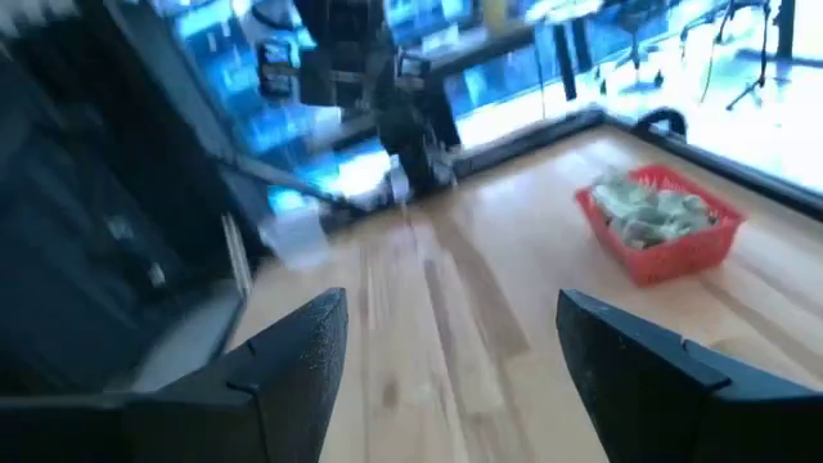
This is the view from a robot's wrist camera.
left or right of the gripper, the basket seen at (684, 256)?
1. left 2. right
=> 2. right
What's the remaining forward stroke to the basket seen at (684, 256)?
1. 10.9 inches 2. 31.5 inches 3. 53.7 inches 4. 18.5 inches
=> 1. 10.9 inches
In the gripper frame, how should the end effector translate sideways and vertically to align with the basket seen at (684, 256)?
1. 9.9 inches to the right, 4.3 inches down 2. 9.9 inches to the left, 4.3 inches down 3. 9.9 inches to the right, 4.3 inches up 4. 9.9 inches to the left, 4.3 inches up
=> 1. 9.9 inches to the right, 4.3 inches down
